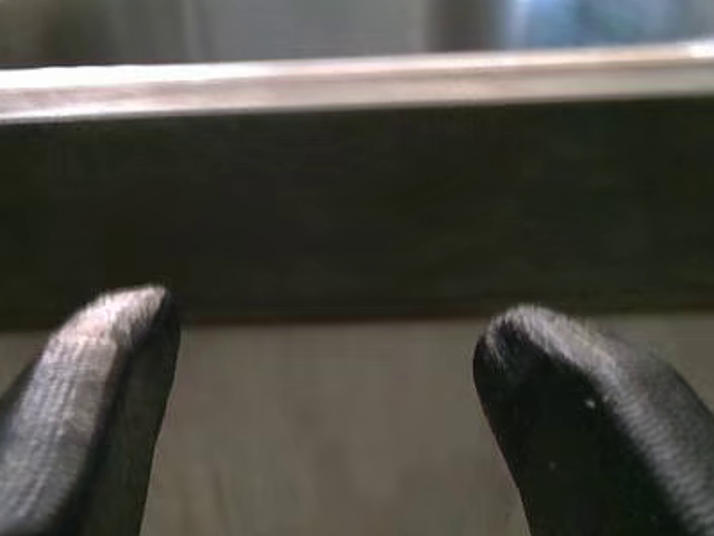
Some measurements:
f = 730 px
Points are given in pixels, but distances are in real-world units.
point-to-point distance the spot at pixel [534, 159]–the spot at pixel [452, 490]	17.2 cm
the spot at pixel [647, 281] camera depth	25.7 cm
straight-line distance the spot at pixel [647, 281] to the spot at pixel [272, 251]	12.7 cm
measured depth of the spot at pixel [472, 234]	24.3 cm
sensor-to-spot at pixel [534, 159] distance	23.3 cm
Euclidean the spot at pixel [472, 234]–the spot at pixel [18, 272]	15.4 cm
the spot at pixel [452, 490] vs the spot at pixel [272, 251] farther	the spot at pixel [452, 490]
the spot at pixel [18, 272] camera depth	24.2 cm
